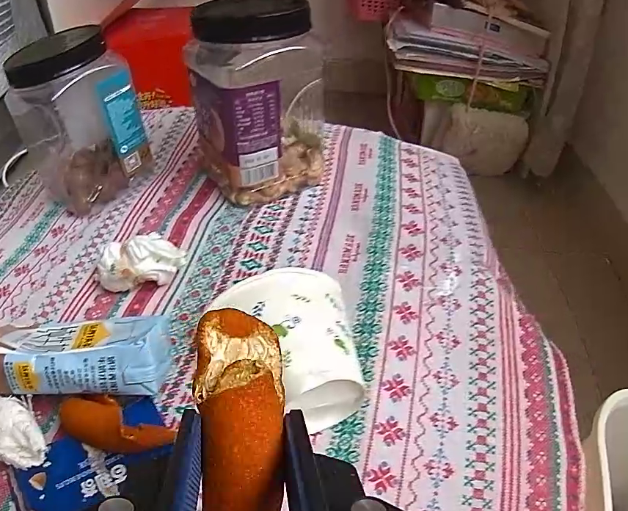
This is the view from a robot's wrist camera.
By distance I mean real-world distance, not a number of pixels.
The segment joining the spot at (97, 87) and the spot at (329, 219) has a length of 22.4 centimeters.
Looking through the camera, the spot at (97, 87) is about 32.8 centimeters away.
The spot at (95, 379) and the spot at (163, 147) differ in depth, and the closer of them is the spot at (95, 379).
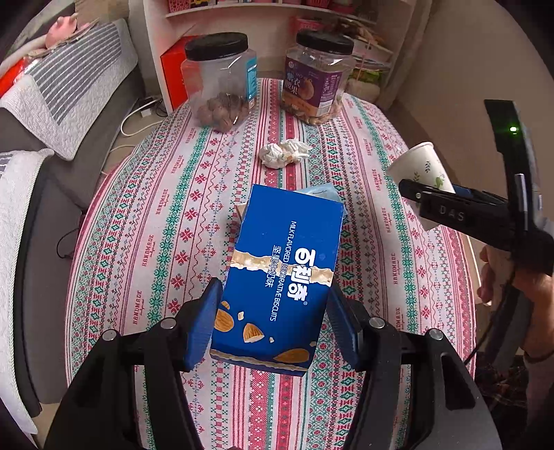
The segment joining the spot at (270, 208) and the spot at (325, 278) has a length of 4.7 centimeters.
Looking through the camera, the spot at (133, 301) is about 20.3 centimeters away.
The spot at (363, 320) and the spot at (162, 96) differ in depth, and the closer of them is the spot at (363, 320).
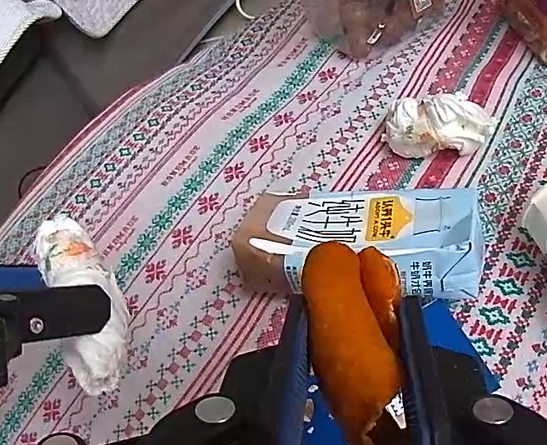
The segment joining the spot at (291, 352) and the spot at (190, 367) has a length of 19.2 centimeters.
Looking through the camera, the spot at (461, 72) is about 33.6 centimeters away.
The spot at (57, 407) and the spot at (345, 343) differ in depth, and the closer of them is the spot at (345, 343).
